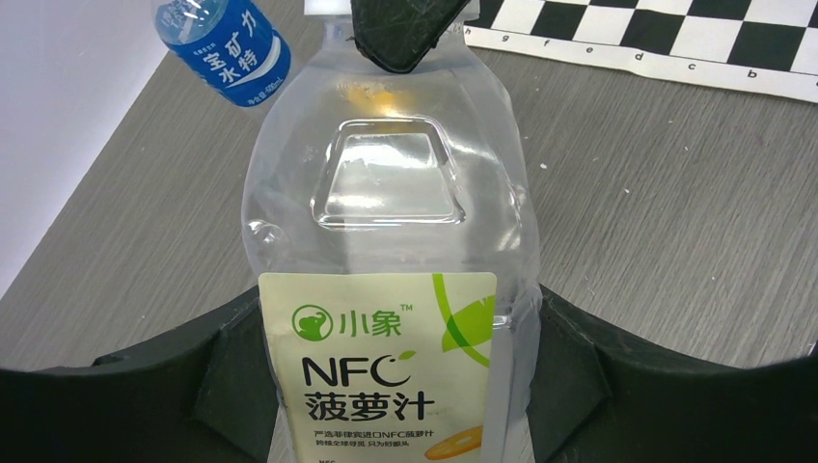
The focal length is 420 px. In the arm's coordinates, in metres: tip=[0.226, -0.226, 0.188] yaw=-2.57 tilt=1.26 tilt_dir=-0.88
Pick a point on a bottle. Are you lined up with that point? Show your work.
Bottle: pixel (390, 236)
Where the gripper would land if lowered vertically: (400, 283)
Error right in the picture ≈ 0.022 m (as if seen from straight overhead; perspective puts the point's pixel left of the landing spot)
Error up in the picture ≈ -0.005 m (as if seen from straight overhead; perspective puts the point's pixel above the landing spot)
Picture right, in the arm's axes = (cos(yaw), sin(yaw)) = (cos(-2.57), sin(-2.57)) = (-0.841, -0.541)
Picture up, in the arm's axes = (-sin(yaw), cos(yaw)) = (0.541, -0.841)
Move = error right × picture right + error up × picture up = 0.022 × (-0.841, -0.541) + (-0.005) × (0.541, -0.841) = (-0.021, -0.008) m
Goal = tip + move = (0.226, -0.226) + (-0.021, -0.008) = (0.205, -0.234) m
Length of the move = √((-0.021)² + (-0.008)²) = 0.022 m
Lined up (within 0.02 m)? 0.022 ≥ 0.02, so no
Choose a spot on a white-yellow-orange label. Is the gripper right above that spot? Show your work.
White-yellow-orange label: pixel (379, 338)
Where the gripper would land if lowered vertically: (400, 283)
Error right in the picture ≈ 0.016 m (as if seen from straight overhead; perspective puts the point's pixel left of the landing spot)
Error up in the picture ≈ -0.025 m
Picture right, in the arm's axes = (cos(yaw), sin(yaw)) = (cos(-2.57), sin(-2.57)) = (-0.841, -0.541)
Picture up, in the arm's axes = (-sin(yaw), cos(yaw)) = (0.541, -0.841)
Move = error right × picture right + error up × picture up = 0.016 × (-0.841, -0.541) + (-0.025) × (0.541, -0.841) = (-0.027, 0.012) m
Goal = tip + move = (0.226, -0.226) + (-0.027, 0.012) = (0.199, -0.214) m
Length of the move = √((-0.027)² + 0.012²) = 0.030 m
Lined up (within 0.02 m)? 0.030 ≥ 0.02, so no
